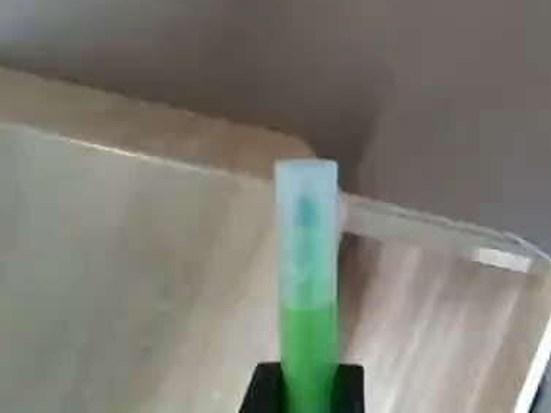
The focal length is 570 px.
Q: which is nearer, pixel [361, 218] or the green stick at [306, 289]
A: the green stick at [306, 289]
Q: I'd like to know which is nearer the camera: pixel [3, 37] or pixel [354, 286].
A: Pixel [354, 286] sits closer.
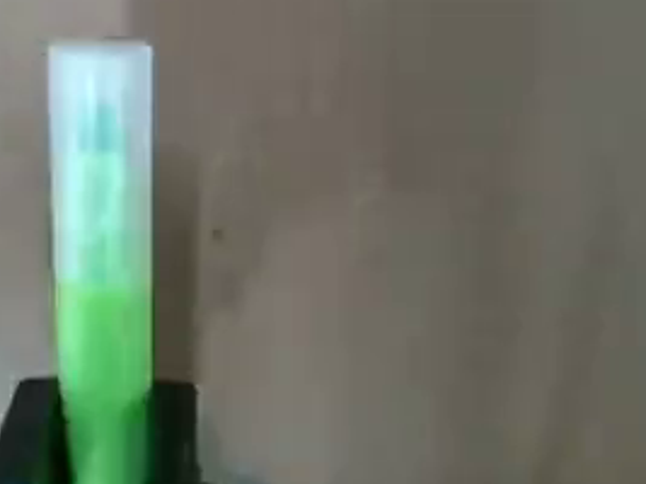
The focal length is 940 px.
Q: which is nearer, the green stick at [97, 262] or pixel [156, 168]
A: the green stick at [97, 262]
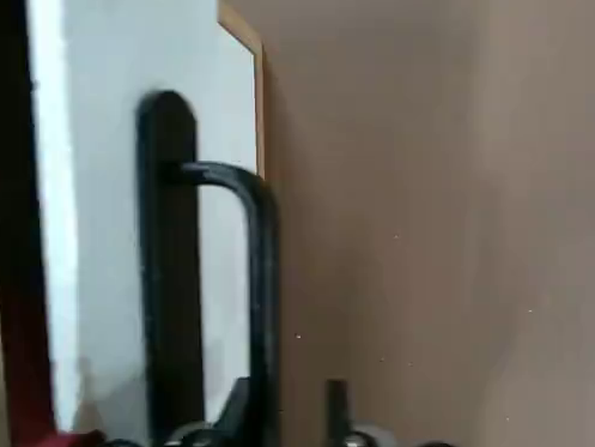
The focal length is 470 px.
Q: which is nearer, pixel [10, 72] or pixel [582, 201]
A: pixel [10, 72]
